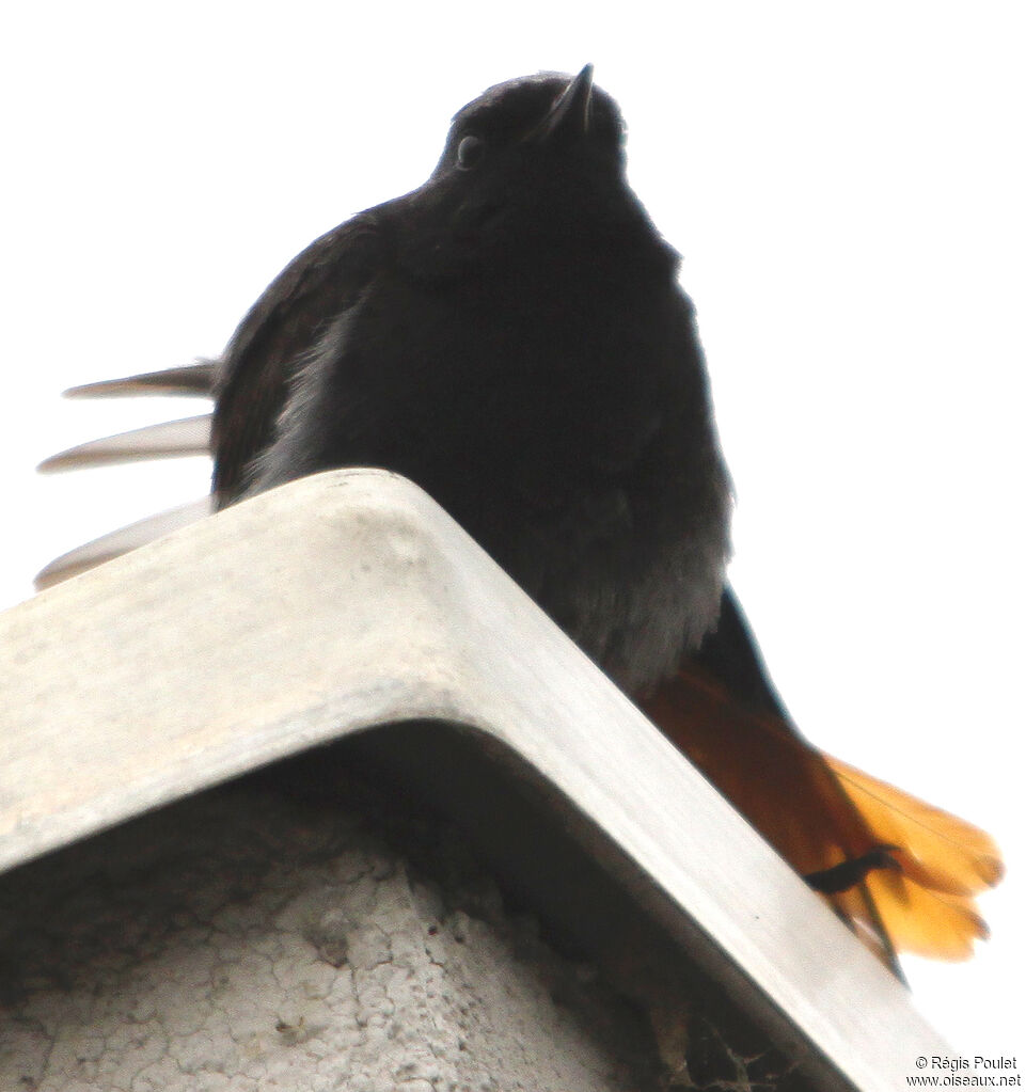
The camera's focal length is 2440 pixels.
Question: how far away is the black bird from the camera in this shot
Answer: about 0.261 metres

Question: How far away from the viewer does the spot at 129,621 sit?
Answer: about 0.172 metres

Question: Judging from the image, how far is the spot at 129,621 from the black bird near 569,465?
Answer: about 0.096 metres

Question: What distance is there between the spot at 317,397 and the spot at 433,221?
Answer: about 0.031 metres

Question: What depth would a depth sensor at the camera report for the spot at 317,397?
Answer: about 0.267 metres

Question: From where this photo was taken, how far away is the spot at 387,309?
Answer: about 0.273 metres

